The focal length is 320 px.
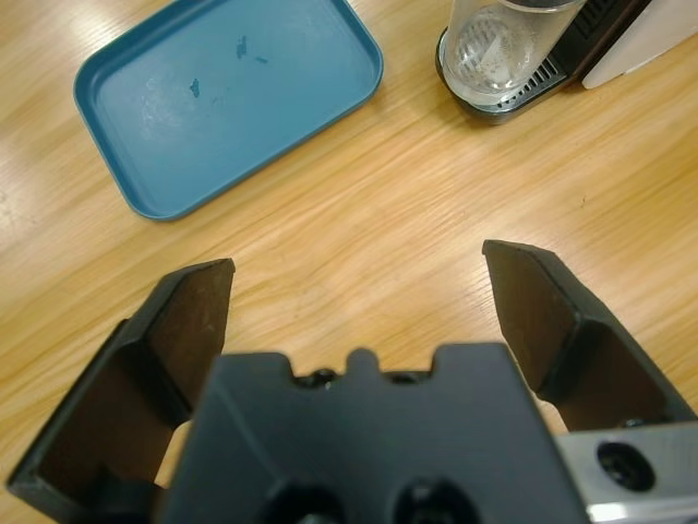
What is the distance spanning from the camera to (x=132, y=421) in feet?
0.236

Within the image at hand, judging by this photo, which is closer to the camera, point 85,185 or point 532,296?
point 532,296

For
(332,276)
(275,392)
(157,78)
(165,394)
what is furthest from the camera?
(157,78)

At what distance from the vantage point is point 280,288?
0.259m

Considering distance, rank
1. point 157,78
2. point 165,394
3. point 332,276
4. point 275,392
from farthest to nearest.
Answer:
point 157,78 → point 332,276 → point 165,394 → point 275,392

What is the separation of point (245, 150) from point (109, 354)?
0.785 ft

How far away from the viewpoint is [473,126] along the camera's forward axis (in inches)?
10.29

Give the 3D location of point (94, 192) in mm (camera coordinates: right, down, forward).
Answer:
(-224, -77, 274)

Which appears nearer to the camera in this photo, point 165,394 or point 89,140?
point 165,394

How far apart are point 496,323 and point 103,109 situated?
0.377m

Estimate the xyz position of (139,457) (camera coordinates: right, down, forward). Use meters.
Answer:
(-0.049, 0.039, 0.072)

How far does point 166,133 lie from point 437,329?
0.277 metres

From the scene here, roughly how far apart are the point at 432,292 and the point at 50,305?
0.318m

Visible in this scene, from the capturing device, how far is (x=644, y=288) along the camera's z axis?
243 mm

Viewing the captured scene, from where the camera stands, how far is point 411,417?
4.7cm

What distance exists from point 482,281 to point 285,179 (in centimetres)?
17.8

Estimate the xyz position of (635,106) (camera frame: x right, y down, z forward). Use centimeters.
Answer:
(22.5, -14.3, 25.5)

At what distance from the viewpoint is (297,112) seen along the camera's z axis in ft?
0.878

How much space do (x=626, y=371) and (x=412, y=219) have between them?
204mm

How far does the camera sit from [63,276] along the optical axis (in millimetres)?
270

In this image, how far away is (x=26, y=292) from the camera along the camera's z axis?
10.67 inches

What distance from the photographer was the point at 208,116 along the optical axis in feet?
0.893
